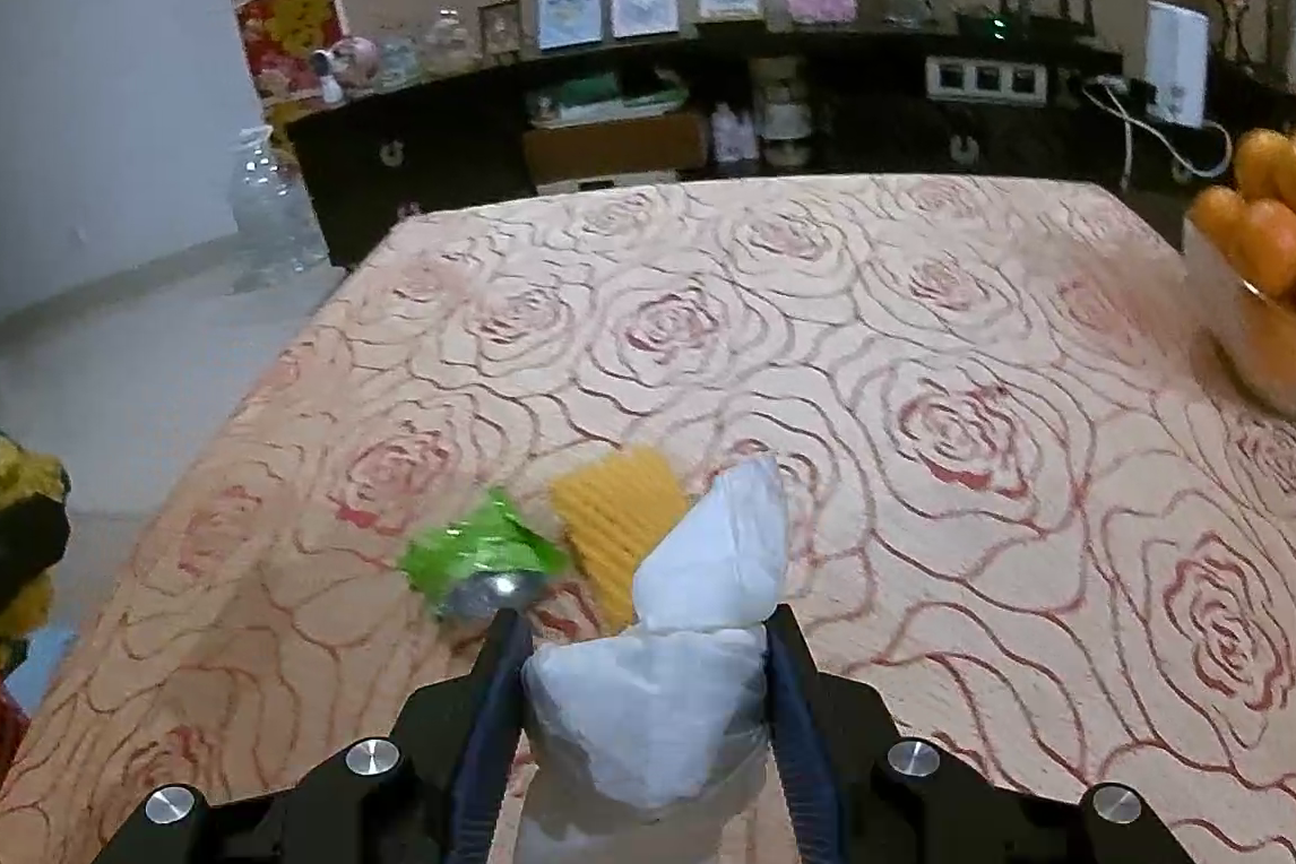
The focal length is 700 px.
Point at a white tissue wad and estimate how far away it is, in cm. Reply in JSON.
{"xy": [647, 723], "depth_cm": 9.6}
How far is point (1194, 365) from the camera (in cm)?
29.3
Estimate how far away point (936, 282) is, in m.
0.39
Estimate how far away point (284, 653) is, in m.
0.24
